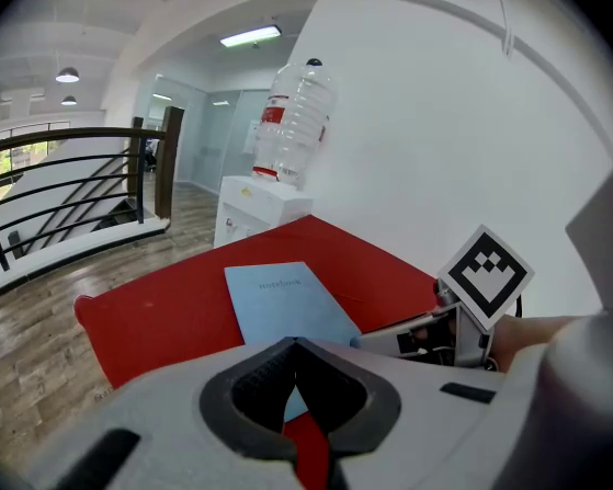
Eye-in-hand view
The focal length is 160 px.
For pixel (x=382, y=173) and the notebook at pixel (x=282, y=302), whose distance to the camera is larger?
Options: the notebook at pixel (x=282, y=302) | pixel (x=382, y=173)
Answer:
pixel (x=382, y=173)
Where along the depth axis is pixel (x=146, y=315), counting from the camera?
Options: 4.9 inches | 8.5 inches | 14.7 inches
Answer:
4.9 inches
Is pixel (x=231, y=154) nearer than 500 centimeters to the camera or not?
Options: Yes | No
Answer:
Yes
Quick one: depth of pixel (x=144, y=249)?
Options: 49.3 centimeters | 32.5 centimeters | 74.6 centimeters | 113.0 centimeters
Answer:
113.0 centimeters
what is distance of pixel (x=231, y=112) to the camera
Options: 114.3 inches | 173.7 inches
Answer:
114.3 inches
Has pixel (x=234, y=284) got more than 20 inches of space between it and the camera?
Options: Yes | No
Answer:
No
